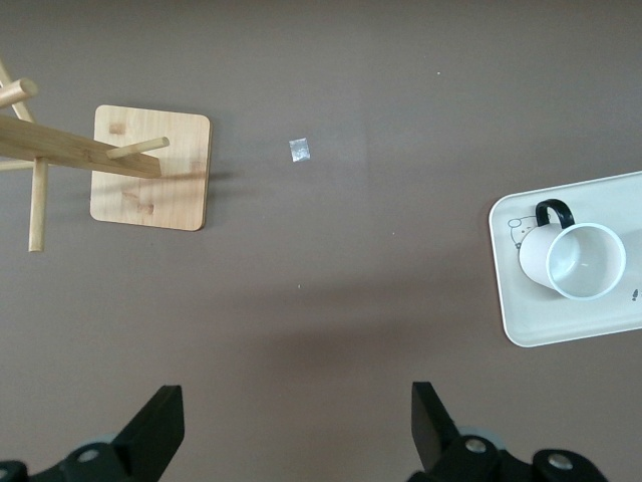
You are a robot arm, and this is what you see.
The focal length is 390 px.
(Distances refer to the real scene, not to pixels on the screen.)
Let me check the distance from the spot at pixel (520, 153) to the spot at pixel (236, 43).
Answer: 41.4 centimetres
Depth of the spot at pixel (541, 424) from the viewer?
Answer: 55.7 centimetres
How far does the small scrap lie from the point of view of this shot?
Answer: 53.4 centimetres
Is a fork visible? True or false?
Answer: False
